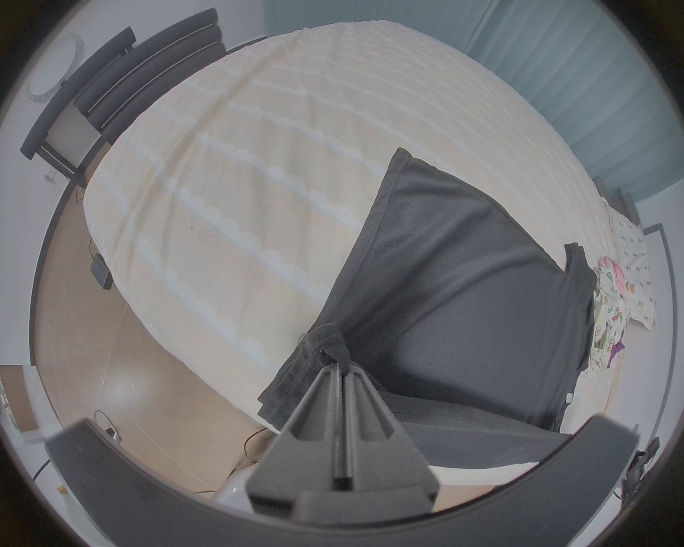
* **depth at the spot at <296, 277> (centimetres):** 16.8
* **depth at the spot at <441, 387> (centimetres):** 16.0
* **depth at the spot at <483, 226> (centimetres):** 19.9
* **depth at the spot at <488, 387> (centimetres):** 16.2
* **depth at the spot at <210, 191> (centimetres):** 17.0
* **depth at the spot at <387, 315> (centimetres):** 16.6
